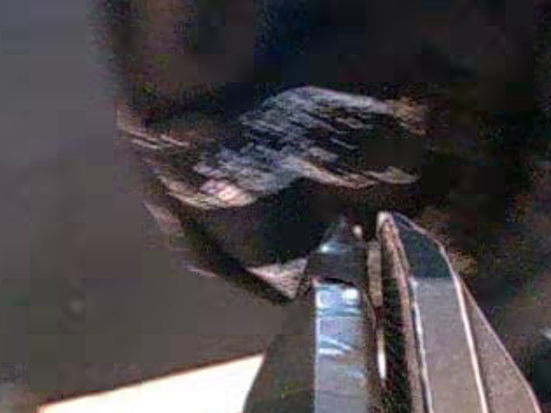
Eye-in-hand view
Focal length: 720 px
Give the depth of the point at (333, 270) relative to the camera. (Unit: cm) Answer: ~9.1 centimetres.
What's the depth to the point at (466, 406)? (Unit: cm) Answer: ~7.1 centimetres.
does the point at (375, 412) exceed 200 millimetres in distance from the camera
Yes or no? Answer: No.
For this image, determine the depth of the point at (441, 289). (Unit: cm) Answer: ~8.3 centimetres.
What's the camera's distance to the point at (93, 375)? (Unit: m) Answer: ~0.945 metres.
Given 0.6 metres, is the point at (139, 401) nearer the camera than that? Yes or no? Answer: No.
